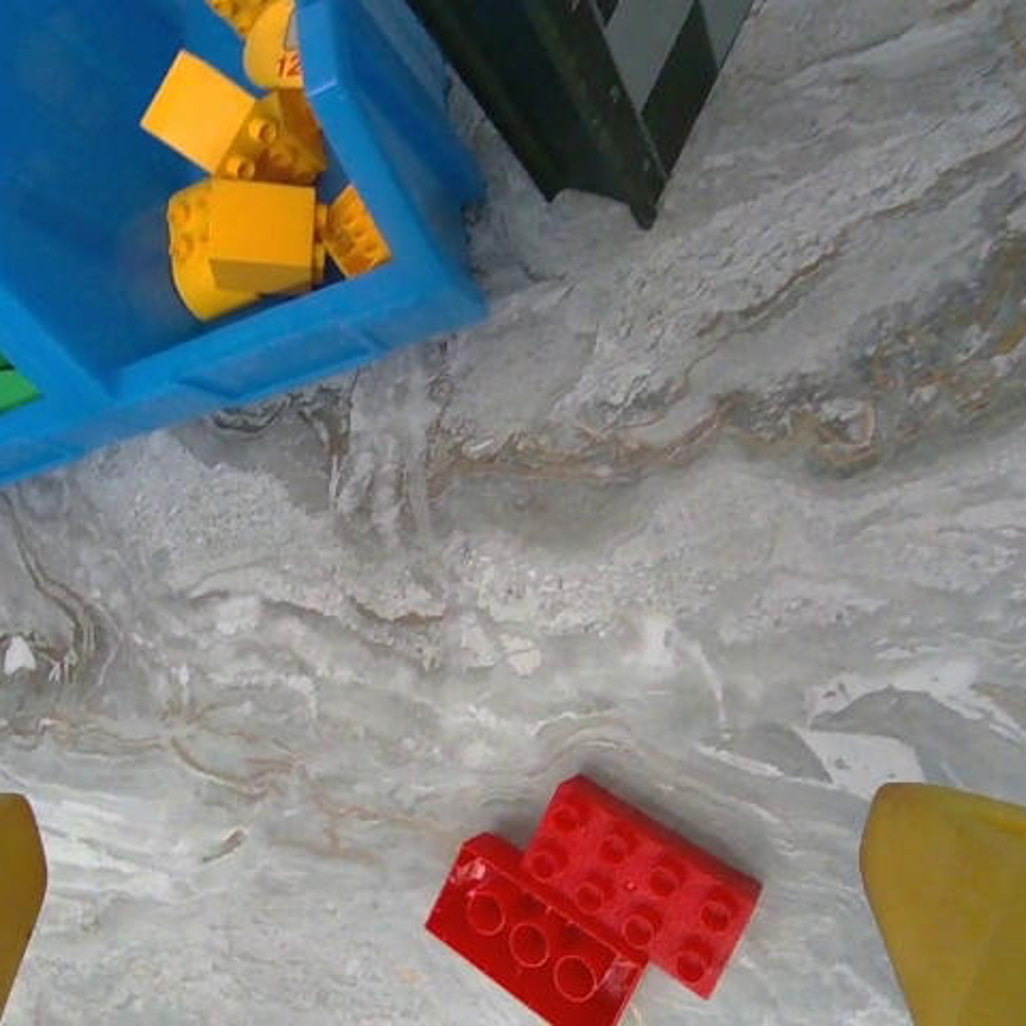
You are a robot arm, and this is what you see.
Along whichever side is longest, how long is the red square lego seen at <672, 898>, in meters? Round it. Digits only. 0.06
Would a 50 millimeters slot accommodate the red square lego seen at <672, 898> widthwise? yep
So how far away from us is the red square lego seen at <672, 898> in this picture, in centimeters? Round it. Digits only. 23
